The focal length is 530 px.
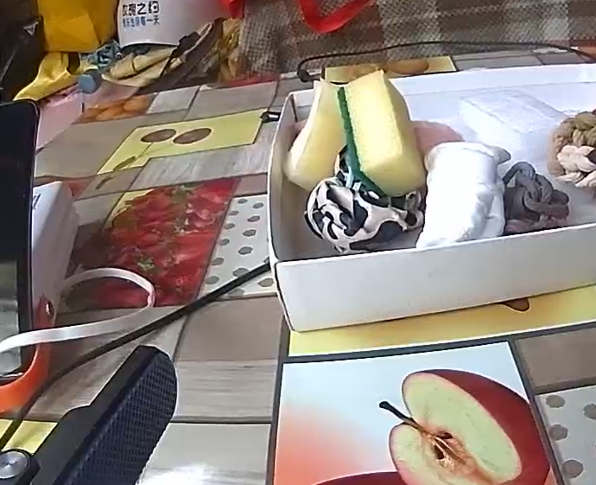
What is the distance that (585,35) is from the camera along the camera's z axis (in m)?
0.644

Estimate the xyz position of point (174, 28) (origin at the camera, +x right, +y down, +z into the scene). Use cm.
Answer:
(-21.8, -34.8, 82.4)

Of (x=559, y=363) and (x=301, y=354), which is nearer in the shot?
(x=559, y=363)

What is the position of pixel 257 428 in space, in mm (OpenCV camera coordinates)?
(-18, 76, 210)

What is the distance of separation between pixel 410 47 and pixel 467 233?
1.861ft

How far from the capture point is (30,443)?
0.215m

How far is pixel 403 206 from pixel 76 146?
42.1cm

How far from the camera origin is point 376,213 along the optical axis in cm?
27.3

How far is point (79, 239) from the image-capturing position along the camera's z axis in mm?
382

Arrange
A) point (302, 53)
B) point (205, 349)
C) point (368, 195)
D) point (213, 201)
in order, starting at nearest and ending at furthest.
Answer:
1. point (205, 349)
2. point (368, 195)
3. point (213, 201)
4. point (302, 53)

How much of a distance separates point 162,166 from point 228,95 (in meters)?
0.190

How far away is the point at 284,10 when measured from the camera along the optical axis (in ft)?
2.368

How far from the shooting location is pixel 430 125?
318 millimetres

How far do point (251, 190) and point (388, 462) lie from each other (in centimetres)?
25.1

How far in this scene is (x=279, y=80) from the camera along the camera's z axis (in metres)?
0.627

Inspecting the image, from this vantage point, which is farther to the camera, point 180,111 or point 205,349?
point 180,111

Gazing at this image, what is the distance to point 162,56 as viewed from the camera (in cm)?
82.0
